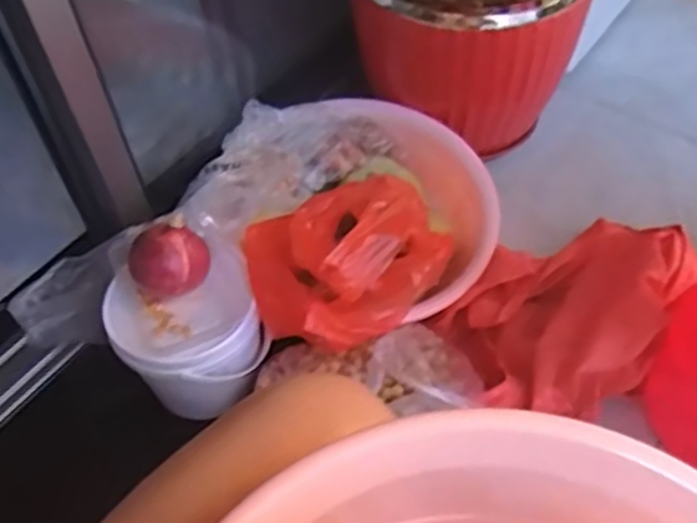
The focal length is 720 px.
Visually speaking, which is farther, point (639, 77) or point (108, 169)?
point (639, 77)

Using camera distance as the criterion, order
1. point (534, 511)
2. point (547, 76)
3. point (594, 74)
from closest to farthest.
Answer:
point (534, 511), point (547, 76), point (594, 74)

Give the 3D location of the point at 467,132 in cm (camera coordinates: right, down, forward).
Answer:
(16.7, -18.1, 101.7)

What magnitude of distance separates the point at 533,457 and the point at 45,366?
72.9 cm

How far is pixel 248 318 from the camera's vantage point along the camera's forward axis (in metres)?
0.759

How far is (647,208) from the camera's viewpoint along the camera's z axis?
1050 mm

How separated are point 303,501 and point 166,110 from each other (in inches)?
32.11

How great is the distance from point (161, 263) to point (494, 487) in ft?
1.540

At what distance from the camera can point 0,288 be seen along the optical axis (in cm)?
100.6

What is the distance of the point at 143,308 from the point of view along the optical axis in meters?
0.770

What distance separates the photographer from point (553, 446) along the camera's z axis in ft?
1.105

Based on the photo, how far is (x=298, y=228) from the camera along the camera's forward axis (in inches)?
29.12

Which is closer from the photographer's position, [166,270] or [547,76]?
[166,270]

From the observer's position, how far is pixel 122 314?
76.7cm

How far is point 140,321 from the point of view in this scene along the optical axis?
0.759m

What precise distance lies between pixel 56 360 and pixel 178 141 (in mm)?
335

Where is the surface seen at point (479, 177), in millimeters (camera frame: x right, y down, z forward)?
(167, -107, 922)

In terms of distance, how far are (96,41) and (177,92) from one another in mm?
224

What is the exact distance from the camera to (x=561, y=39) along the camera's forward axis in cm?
92.3

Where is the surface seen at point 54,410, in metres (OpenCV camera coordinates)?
(-0.360, 0.182, 0.886)

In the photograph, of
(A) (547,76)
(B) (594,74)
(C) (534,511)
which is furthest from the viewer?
(B) (594,74)

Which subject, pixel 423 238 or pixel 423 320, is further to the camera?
pixel 423 320

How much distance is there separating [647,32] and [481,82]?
53.3cm
